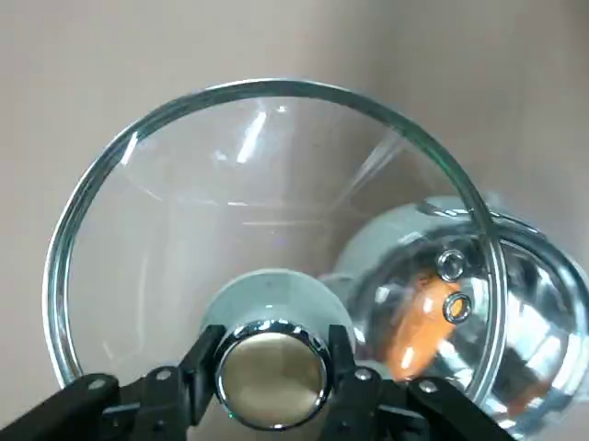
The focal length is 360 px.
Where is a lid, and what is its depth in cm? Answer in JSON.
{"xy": [187, 227], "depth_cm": 41.3}
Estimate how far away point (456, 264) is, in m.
0.232
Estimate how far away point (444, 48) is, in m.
0.412
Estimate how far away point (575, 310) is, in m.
0.365
